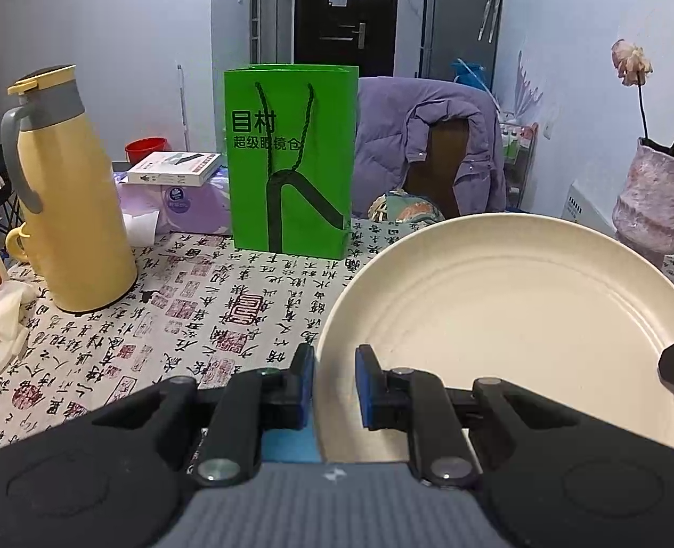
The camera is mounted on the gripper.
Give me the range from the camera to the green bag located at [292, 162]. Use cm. It's 52.0 cm away.
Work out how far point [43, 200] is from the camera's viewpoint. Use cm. Approximately 36.1 cm.
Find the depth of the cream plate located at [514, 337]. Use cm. It's 18.7 cm away.
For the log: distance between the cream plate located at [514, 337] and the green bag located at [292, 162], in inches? Best guess: 16.1 in.
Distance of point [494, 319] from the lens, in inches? 7.6 in, roughly.
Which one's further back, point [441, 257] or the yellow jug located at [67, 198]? I think the yellow jug located at [67, 198].
